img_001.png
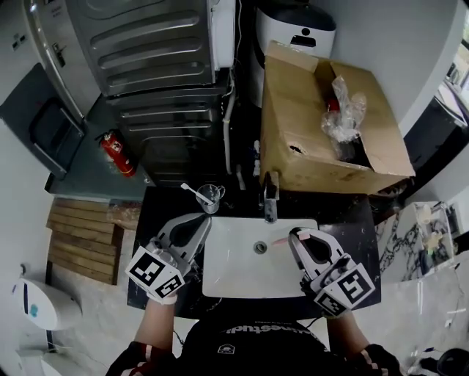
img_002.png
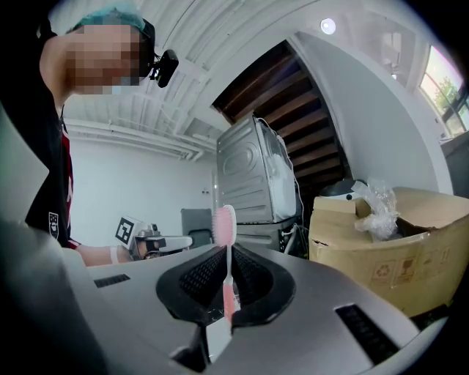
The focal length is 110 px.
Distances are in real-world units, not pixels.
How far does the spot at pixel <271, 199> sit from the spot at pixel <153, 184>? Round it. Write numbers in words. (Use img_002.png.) seven feet
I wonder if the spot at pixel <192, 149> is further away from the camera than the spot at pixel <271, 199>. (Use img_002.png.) yes
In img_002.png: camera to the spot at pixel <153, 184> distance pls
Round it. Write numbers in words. six feet
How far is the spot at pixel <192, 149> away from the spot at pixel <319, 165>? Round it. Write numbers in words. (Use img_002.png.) eight feet
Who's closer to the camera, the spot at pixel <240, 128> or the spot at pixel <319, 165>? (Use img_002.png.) the spot at pixel <240, 128>
